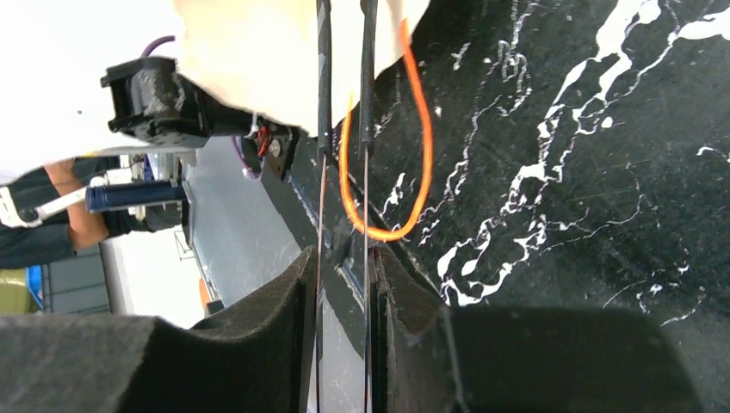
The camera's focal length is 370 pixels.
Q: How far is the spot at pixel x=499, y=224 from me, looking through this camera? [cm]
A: 21.1 cm from the camera.
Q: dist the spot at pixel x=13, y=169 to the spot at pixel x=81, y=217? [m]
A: It's about 0.963 m.
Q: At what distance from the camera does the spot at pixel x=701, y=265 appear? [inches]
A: The spot at pixel x=701, y=265 sits about 5.6 in away.
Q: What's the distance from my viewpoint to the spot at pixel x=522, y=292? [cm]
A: Depth: 20.5 cm.
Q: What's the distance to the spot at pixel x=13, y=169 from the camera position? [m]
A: About 0.399 m.
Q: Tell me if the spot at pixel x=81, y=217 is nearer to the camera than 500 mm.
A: nope
